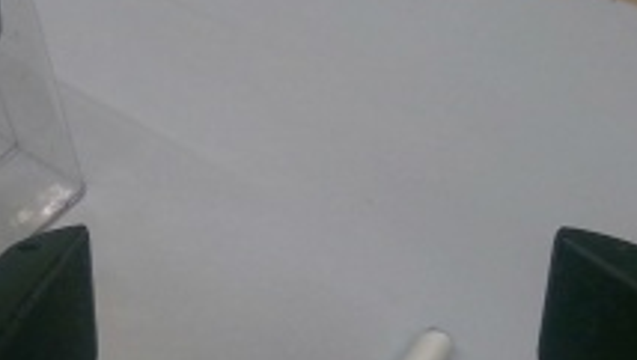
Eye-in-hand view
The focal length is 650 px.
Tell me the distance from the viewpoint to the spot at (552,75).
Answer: ~33.9 centimetres
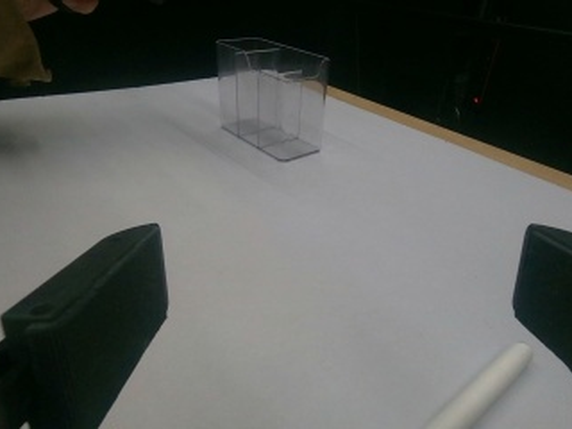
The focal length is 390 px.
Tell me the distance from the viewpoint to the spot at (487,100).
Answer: ~195.8 centimetres
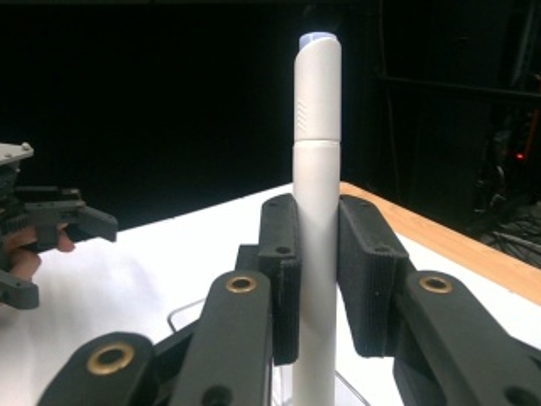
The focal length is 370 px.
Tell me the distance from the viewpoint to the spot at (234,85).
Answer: ~102.5 centimetres
